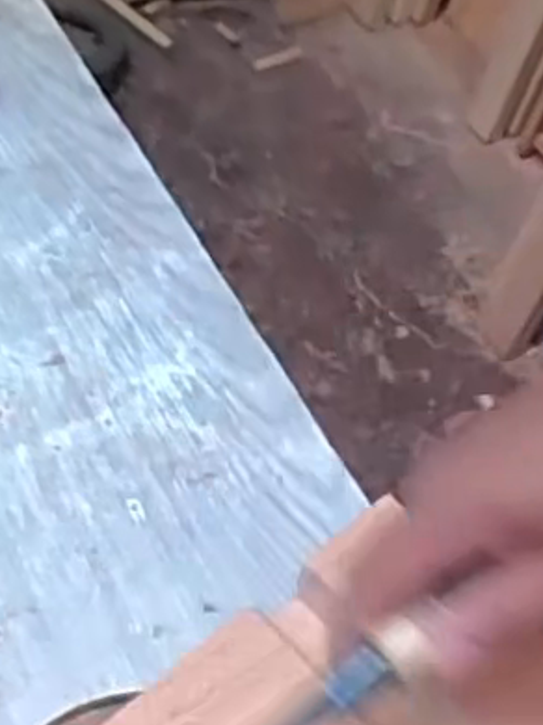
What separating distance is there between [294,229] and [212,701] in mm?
1511

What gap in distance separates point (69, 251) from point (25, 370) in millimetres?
75

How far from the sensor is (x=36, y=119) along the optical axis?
2.133 ft

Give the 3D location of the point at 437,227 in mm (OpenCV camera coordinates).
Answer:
(258, -205, 1860)

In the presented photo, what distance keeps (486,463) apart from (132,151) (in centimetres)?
33.1

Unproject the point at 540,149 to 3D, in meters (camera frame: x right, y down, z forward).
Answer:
(0.419, -0.327, 1.886)

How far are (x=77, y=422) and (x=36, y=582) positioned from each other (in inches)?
3.19

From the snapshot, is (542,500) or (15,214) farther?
(15,214)

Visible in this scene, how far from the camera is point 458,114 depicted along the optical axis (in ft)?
6.667

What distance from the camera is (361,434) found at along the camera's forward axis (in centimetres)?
157.7

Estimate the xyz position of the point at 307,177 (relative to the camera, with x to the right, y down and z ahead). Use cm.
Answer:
(5.8, -29.4, 193.4)

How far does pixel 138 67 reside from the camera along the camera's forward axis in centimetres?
208.6

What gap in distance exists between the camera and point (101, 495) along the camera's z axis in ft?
1.670

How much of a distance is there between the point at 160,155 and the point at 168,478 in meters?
1.533

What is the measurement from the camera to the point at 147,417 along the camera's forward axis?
534 millimetres

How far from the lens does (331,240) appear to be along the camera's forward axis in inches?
70.98

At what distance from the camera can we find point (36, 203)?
2.004 ft

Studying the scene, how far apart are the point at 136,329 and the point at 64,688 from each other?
0.595 ft

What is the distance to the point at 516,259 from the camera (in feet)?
5.038
